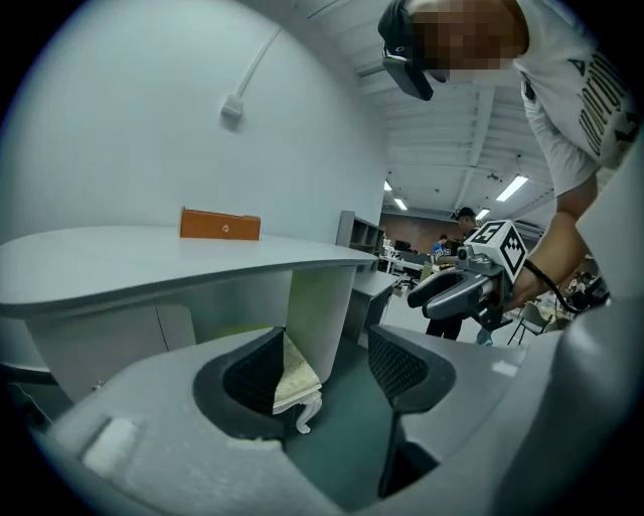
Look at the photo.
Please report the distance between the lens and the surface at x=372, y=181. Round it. 166 centimeters
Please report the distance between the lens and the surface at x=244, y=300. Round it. 78 centimeters
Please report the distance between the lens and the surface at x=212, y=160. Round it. 51 centimeters
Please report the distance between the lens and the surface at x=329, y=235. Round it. 124 centimeters
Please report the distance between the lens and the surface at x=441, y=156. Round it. 203 centimeters
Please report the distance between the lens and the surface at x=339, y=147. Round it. 109 centimeters
